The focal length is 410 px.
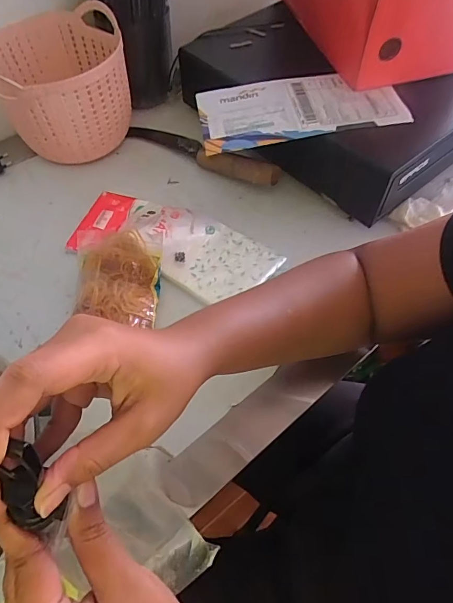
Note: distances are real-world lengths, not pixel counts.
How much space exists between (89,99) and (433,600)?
2.197ft

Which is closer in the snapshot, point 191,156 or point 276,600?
point 276,600

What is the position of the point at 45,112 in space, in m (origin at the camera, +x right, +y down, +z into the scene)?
(-0.219, -0.229, 0.487)

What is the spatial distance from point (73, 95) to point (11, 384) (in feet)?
1.424

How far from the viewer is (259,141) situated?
47.0 cm

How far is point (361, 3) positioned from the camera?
454 mm

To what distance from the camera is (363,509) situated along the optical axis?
1.569 ft

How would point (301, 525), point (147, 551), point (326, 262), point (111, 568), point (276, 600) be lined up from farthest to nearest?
1. point (147, 551)
2. point (301, 525)
3. point (276, 600)
4. point (326, 262)
5. point (111, 568)

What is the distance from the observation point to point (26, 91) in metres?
0.460

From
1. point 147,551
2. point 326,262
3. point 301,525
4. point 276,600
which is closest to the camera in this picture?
point 326,262

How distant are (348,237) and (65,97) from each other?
14.72 inches

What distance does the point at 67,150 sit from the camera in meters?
0.544

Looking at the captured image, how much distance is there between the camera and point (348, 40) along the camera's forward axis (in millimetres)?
537

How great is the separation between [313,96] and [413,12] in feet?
0.395

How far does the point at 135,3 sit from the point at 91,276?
0.371 m

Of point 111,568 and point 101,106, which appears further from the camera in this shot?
point 101,106

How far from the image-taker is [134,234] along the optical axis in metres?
0.439

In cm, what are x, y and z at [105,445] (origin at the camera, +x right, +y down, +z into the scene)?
(-5.9, 7.0, 19.5)

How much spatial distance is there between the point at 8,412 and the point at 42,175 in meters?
0.489

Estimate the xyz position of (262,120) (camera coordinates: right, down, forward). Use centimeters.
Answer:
(4.1, -21.0, 48.1)

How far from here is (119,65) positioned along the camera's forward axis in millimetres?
508

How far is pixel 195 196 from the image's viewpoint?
54.7 cm

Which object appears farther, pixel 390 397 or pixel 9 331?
pixel 390 397
